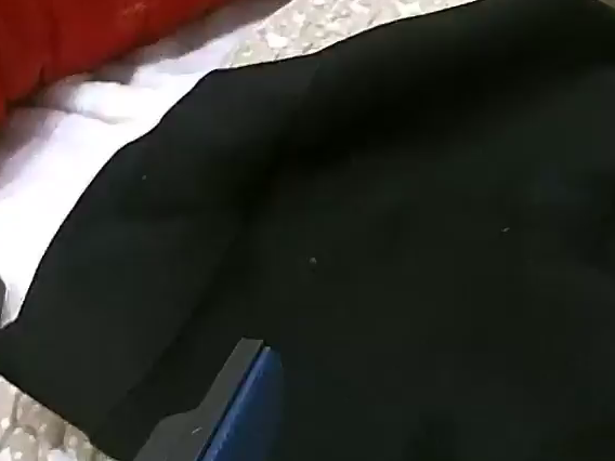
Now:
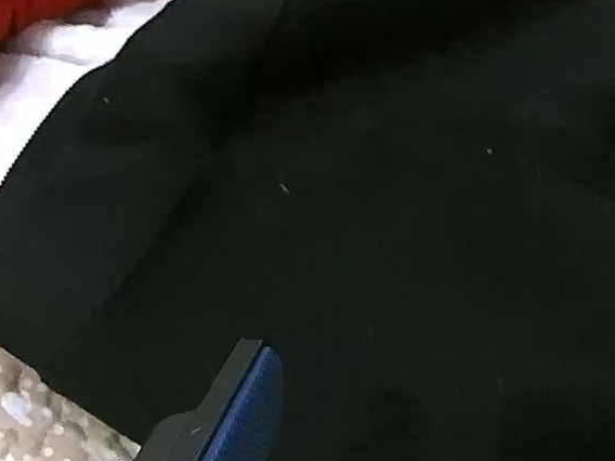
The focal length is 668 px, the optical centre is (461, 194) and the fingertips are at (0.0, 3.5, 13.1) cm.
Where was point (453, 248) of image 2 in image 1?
[471, 321]
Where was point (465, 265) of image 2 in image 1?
[482, 337]
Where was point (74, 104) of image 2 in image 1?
[113, 179]
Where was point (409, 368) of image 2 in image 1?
[432, 432]
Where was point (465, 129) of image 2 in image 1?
[481, 206]
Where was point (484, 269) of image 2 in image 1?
[500, 341]
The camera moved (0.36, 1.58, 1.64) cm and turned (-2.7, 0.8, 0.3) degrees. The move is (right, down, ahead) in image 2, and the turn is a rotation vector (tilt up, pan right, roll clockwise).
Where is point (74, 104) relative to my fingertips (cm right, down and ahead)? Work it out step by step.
Match in image 1: (113, 179)
Lens distortion: too large to triangulate
Depth ≈ 20.5 cm
Right of the camera ≈ -13.6 cm
Down from the camera ≈ -3.2 cm
Offset = (right, down, depth) − fingertips = (-13.6, -3.2, 20.5) − (0.0, 3.5, 13.1) = (-13.6, -6.7, 7.4) cm
Between the fingers? no
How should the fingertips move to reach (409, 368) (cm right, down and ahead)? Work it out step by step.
Match in image 1: (432, 432)
Lens distortion: too large to triangulate
Depth ≈ 17.8 cm
Right of the camera = (x − centre x) × depth / focal length = (409 − 461) × 17.8 / 668 = -1.4 cm
Down from the camera = (y − centre y) × depth / focal length = (368 − 194) × 17.8 / 668 = 4.6 cm
Offset = (right, down, depth) − fingertips = (-1.4, 4.6, 17.8) − (0.0, 3.5, 13.1) = (-1.4, 1.1, 4.7) cm
Between the fingers? no
